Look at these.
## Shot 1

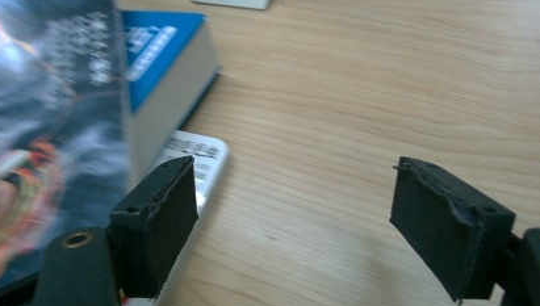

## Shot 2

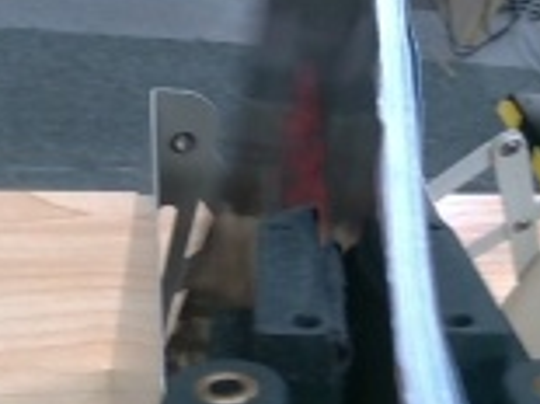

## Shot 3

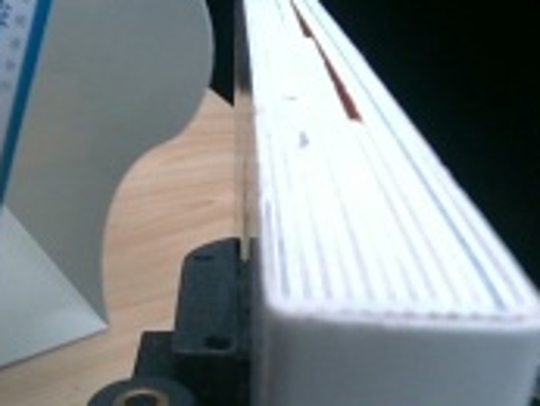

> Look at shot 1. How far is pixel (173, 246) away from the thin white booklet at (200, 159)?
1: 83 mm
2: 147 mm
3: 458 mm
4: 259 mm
1
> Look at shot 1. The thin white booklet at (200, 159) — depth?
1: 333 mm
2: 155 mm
2
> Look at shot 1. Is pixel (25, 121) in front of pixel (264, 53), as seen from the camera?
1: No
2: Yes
2
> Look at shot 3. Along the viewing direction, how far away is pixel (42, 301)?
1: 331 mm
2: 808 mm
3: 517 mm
1
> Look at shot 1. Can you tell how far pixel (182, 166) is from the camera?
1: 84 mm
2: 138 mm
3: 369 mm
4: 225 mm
1
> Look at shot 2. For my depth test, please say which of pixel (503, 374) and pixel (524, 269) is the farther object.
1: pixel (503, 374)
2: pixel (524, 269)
2
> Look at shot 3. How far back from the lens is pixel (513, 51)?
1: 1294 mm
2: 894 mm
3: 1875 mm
2
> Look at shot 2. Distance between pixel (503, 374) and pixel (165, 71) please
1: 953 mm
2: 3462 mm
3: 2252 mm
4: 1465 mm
4
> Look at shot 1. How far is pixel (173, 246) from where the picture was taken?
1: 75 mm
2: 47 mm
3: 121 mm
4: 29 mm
1
